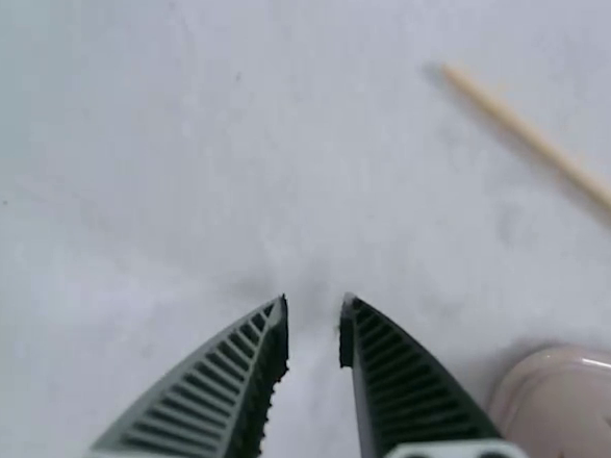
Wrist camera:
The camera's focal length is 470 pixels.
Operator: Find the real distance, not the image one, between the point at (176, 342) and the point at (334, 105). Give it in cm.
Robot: It's about 8.9 centimetres.
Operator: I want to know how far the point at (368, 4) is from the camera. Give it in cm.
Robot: Maybe 12.7 centimetres.
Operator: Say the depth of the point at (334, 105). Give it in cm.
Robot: The point at (334, 105) sits about 13.4 centimetres away.
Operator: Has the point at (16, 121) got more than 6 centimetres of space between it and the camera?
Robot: Yes.
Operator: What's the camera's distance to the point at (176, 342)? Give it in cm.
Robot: I'd estimate 15.3 centimetres.
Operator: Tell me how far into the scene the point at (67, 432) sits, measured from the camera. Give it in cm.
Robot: Roughly 16.1 centimetres from the viewpoint.
